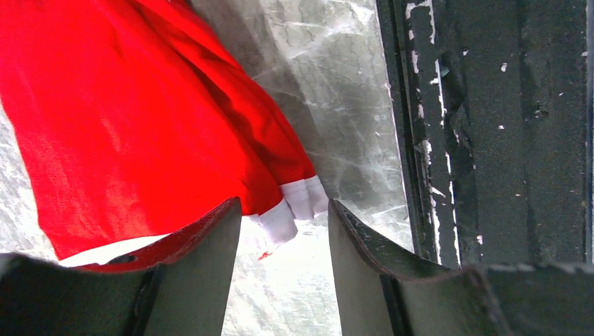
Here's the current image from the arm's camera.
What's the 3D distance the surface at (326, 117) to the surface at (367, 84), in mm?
About 24 mm.
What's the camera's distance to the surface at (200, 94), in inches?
About 5.7 in.
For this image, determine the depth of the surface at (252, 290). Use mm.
About 195 mm.
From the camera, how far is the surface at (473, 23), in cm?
About 11.9 cm.
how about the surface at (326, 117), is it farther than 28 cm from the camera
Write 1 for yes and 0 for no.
0
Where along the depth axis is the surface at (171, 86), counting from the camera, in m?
About 0.155 m.
